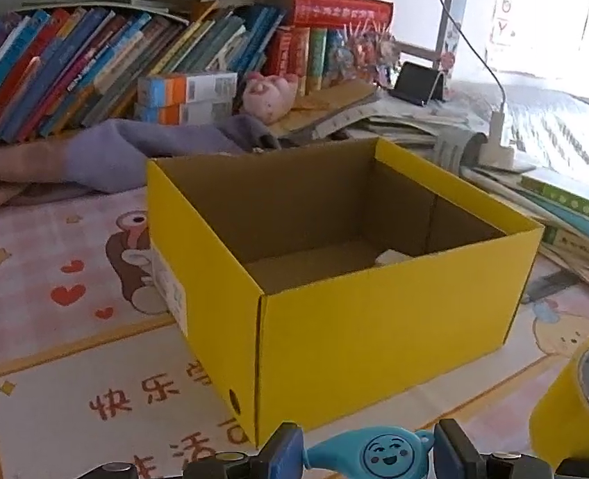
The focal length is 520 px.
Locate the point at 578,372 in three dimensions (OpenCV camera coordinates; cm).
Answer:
(11.2, 5.2, 17.9)

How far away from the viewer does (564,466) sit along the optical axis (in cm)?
16.6

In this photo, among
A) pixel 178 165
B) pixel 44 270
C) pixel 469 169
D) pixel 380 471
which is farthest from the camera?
pixel 469 169

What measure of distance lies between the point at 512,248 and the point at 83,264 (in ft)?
1.292

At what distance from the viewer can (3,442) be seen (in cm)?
28.9

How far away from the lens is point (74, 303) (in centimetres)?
43.0

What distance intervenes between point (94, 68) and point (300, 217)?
0.438 metres

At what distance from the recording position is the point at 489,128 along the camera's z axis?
26.74 inches

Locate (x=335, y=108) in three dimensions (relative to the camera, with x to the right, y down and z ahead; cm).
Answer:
(5.9, -20.2, 77.6)

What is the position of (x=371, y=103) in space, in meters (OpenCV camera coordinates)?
(0.111, -0.209, 0.765)

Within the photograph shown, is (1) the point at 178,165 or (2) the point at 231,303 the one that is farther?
(1) the point at 178,165

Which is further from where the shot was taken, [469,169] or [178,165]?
[469,169]

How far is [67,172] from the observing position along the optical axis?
0.596m

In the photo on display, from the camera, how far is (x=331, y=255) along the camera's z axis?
0.537 metres

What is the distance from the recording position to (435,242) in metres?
0.468

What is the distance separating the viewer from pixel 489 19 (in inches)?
50.81

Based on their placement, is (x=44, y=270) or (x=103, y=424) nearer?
(x=103, y=424)

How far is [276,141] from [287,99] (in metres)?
0.101

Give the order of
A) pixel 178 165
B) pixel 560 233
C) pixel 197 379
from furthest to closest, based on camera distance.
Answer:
pixel 560 233 → pixel 178 165 → pixel 197 379

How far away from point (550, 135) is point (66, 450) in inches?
52.30

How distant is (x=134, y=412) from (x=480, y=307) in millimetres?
259

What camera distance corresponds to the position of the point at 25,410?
1.036 ft

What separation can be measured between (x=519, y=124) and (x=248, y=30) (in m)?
0.746
